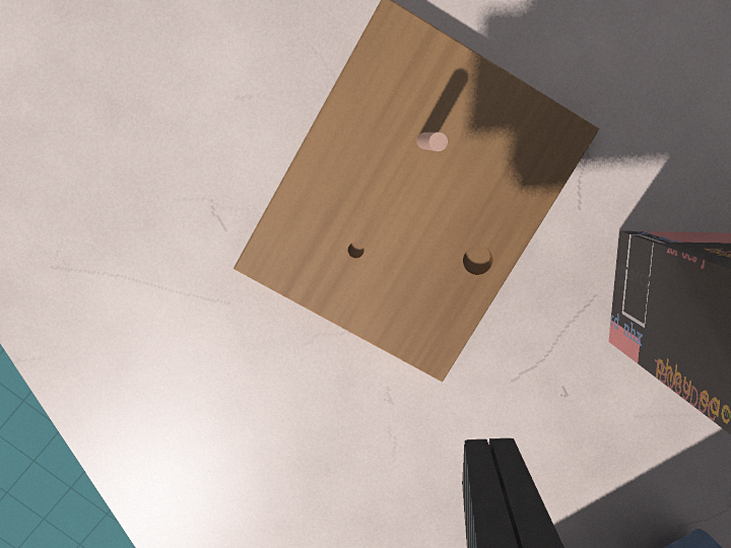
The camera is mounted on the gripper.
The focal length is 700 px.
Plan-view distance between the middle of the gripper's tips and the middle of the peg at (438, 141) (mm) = 55 mm
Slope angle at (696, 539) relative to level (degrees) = 69°
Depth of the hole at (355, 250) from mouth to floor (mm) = 3 mm
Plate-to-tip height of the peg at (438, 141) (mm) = 26 mm
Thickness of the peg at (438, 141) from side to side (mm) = 4 mm
